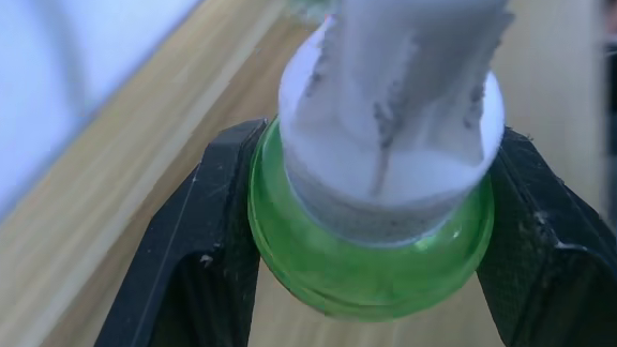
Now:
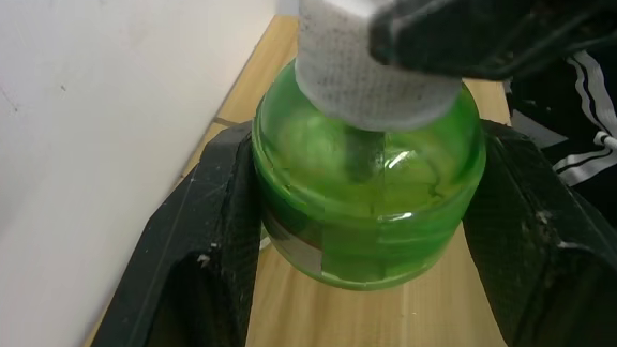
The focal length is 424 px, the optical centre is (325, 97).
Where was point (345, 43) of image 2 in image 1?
moved
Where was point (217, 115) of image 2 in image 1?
out of view
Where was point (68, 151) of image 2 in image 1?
out of view
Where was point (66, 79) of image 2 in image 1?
out of view
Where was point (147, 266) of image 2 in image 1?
on the gripper
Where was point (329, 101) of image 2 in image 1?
moved
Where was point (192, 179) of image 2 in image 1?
on the gripper
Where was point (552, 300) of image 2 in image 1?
on the gripper
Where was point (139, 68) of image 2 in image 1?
out of view
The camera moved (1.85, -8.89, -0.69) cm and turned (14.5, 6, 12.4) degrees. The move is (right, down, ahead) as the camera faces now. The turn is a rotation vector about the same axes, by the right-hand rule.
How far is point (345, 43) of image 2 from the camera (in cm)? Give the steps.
Same point in image 1: it moved, so can't triangulate
Estimated depth ≈ 5.3 cm
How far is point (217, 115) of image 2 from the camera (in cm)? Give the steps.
Same point in image 1: out of view, so can't triangulate
Estimated depth ≈ 45.1 cm
